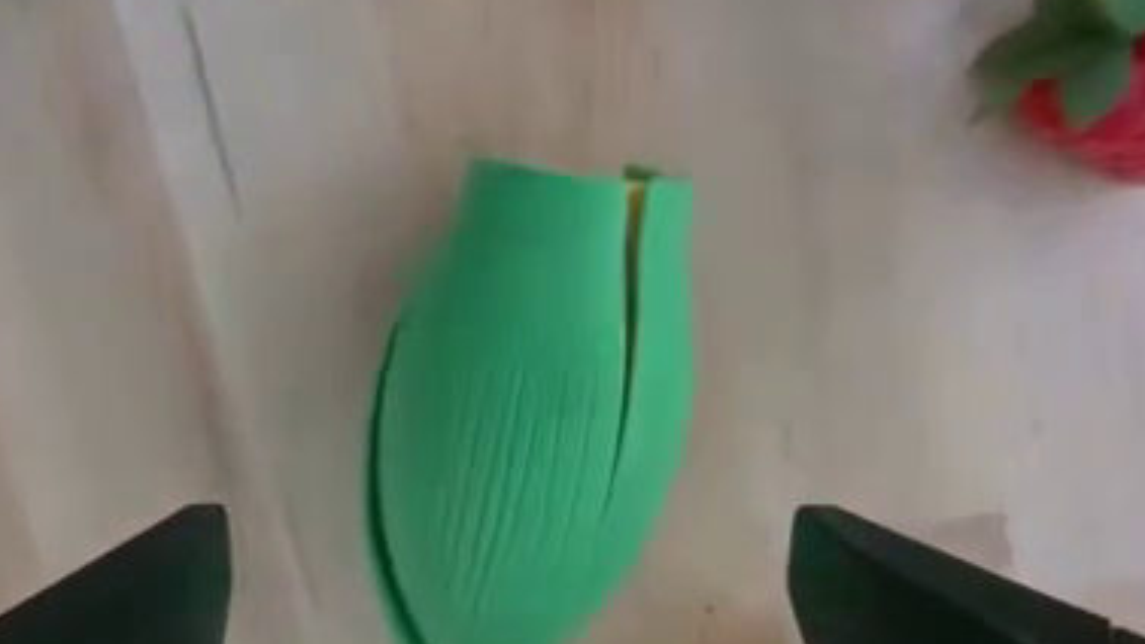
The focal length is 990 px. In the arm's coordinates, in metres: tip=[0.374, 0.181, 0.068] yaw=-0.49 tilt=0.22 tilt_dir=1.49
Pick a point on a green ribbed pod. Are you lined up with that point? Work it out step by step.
Green ribbed pod: pixel (529, 466)
Going straight down, the gripper lands at: (539, 475)
Offset right in the image ~ -0.001 m
Offset up in the image ~ 0.002 m
Image right, in the arm's axes = (cos(yaw), sin(yaw)) = (cos(-0.49), sin(-0.49)) = (0.882, -0.471)
Image up, in the arm's axes = (-sin(yaw), cos(yaw)) = (0.471, 0.882)
Move = offset right * image right + offset up * image up = -0.001 * (0.882, -0.471) + 0.002 * (0.471, 0.882) = (0.000, 0.002) m
New position = tip + move = (0.374, 0.181) + (0.000, 0.002) = (0.374, 0.183) m
Length of the move = sqrt(0.000**2 + 0.002**2) = 0.002 m
Lined up (within 0.02 m)? 0.002 < 0.02, so yes
